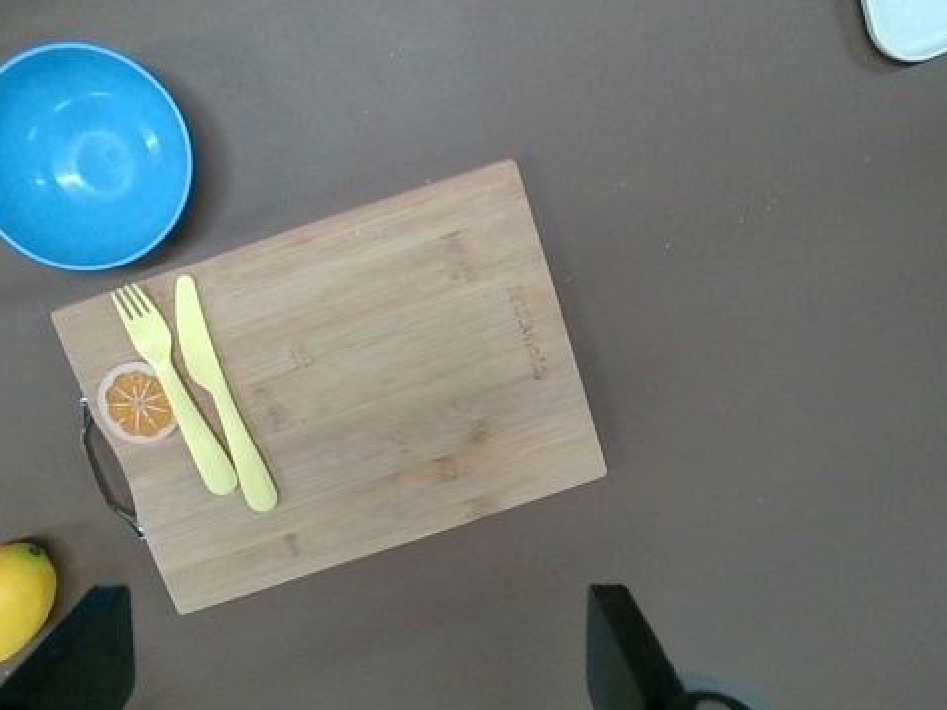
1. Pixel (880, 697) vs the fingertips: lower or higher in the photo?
Lower
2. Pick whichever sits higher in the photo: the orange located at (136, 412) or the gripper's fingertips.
The orange located at (136, 412)
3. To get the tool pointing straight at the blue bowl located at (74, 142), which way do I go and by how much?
20.6 centimeters left, then 14.1 centimeters up
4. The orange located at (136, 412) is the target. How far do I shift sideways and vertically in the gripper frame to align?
17.8 centimeters left, then 3.9 centimeters down
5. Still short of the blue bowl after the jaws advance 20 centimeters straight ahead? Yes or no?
Yes
